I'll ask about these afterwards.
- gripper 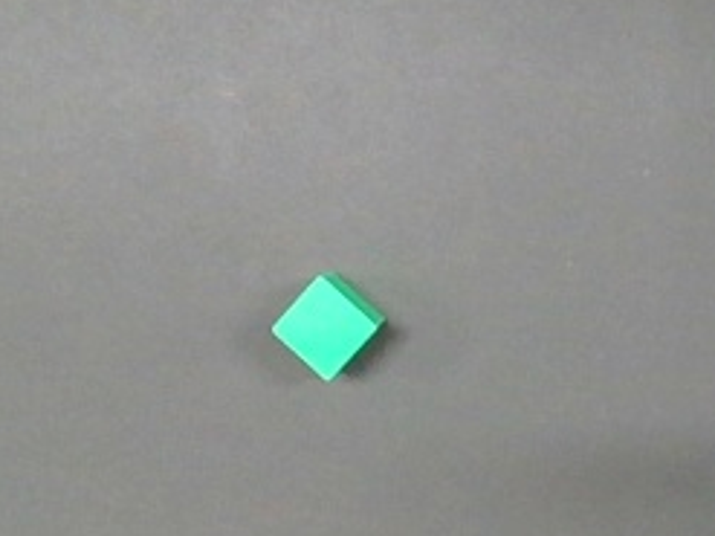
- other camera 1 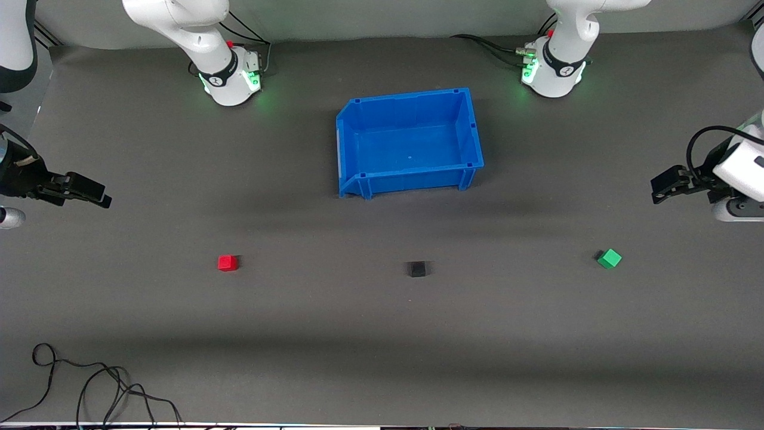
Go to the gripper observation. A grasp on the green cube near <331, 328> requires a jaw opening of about four centimetres.
